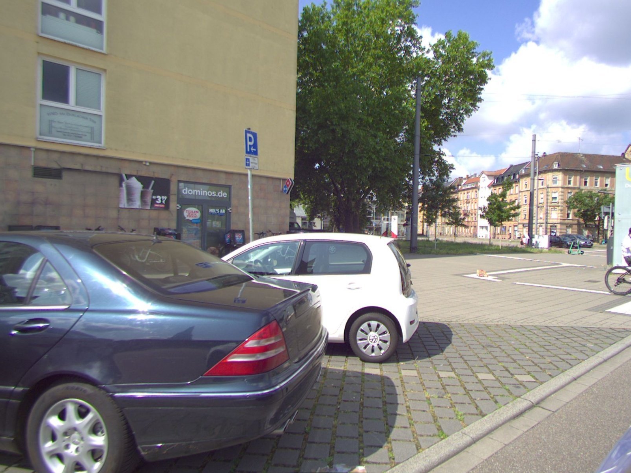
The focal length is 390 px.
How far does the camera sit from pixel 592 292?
10108mm

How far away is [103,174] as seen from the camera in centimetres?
1186

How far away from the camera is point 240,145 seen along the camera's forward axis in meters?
14.5

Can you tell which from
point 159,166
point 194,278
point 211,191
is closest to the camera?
point 194,278

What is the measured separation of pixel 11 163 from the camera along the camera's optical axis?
10594mm

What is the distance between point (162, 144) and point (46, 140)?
306 centimetres

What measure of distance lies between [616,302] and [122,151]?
13.6 meters

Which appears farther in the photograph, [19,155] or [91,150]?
[91,150]

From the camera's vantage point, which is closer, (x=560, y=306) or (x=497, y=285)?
(x=560, y=306)

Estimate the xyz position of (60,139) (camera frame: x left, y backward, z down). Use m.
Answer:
(7.15, -11.23, -2.63)

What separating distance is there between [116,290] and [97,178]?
928 centimetres

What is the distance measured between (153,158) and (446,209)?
63.0 feet

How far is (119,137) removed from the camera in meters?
12.0

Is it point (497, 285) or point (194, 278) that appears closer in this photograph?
point (194, 278)

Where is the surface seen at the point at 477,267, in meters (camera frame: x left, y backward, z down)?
(-6.59, -15.66, 1.21)

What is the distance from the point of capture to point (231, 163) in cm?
1426

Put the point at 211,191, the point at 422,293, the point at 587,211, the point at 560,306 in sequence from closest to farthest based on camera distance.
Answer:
1. the point at 560,306
2. the point at 422,293
3. the point at 211,191
4. the point at 587,211

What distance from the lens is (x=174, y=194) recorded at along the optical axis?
43.3 ft

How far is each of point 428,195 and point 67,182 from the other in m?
20.5

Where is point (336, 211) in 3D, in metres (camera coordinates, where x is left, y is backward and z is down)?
(-2.73, -50.07, -3.11)

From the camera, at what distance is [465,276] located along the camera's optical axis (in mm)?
12967

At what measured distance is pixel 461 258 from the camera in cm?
1948

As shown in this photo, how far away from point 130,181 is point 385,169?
1786 centimetres
